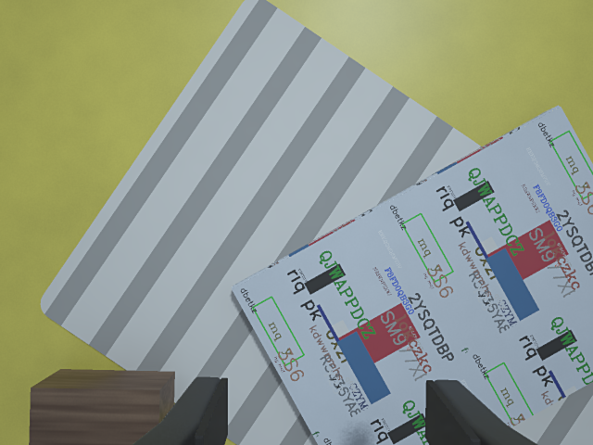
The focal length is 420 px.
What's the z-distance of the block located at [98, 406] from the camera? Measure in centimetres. 21.0 centimetres
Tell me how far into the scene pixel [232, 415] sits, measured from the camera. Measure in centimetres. 23.8 centimetres
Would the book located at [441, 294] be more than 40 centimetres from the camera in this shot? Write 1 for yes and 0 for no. 0
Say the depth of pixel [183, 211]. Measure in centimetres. 23.8 centimetres
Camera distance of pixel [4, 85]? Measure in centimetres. 24.0 centimetres
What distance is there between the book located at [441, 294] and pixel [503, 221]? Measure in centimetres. 5.2 centimetres
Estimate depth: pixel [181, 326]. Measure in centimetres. 23.8 centimetres
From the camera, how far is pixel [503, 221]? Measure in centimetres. 22.8 centimetres
